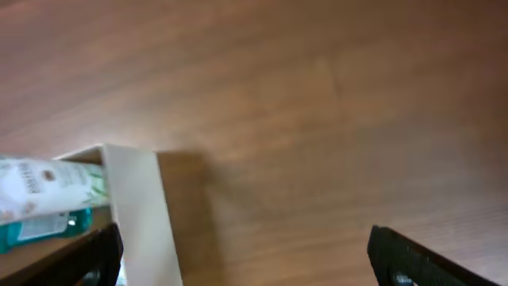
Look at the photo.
The fingertips would draw level with the blue bottle after a forward move of 0.177 meters.
The fingertips would draw level with the box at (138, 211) after a forward move of 0.155 meters.
Measured against the claw, the box lies left.
The left/right displacement of the blue bottle relative to the tool tip is 0.239 meters to the left.
